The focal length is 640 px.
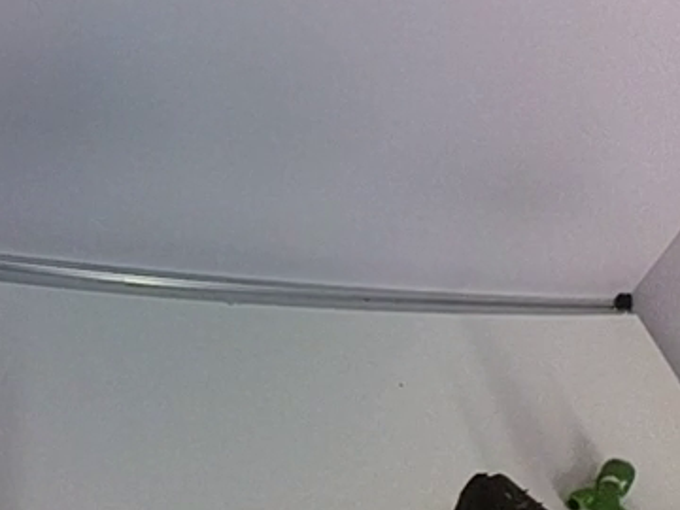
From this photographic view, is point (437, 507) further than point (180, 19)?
Yes

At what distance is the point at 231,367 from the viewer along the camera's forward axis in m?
0.578

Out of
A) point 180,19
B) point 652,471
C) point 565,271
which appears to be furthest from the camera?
point 565,271

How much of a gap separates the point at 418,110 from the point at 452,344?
269 millimetres

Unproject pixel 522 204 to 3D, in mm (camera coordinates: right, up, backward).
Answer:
(215, 55, -738)

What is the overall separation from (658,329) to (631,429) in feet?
0.780

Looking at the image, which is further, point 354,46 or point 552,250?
point 552,250

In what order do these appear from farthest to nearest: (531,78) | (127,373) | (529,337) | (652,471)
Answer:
(529,337) > (652,471) > (531,78) > (127,373)

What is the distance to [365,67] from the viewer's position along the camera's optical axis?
0.552 m

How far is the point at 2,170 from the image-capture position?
1.693 feet

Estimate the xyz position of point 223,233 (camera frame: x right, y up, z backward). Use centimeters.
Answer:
(-11.7, 2.2, -64.0)

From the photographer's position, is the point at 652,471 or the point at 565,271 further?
the point at 565,271

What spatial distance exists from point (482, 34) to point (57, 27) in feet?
1.226

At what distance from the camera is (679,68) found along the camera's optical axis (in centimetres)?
66.6

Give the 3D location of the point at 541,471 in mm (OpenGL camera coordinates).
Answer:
(212, -222, -624)

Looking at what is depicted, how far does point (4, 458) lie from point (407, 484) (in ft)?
1.116

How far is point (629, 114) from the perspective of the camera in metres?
0.691

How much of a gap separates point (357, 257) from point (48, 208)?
336 millimetres

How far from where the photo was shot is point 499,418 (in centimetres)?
66.0

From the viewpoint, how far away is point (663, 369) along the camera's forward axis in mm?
841

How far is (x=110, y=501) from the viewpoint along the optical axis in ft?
1.430

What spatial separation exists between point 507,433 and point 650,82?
414mm

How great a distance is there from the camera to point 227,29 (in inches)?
19.26
